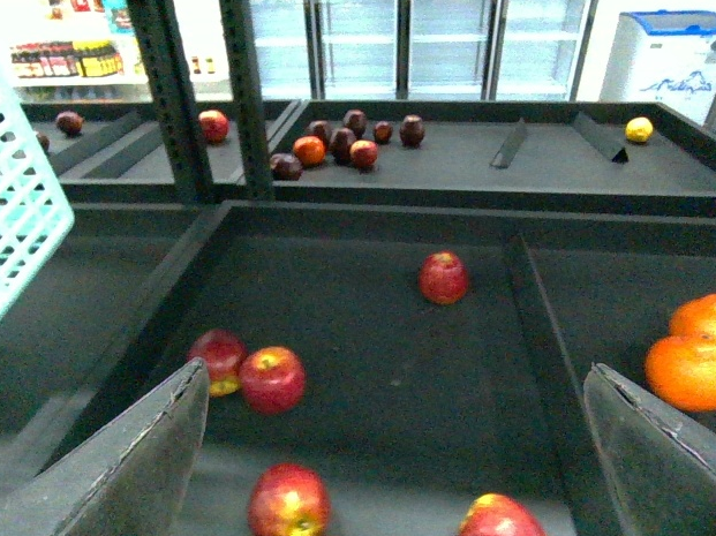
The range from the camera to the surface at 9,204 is 38.8 centimeters.
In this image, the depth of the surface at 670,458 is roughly 7.4 centimeters.
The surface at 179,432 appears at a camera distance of 8.4 centimeters.
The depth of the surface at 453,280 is 75.0 centimeters.
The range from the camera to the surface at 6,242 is 39.6 centimeters.
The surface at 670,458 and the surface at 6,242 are 48.4 centimeters apart.
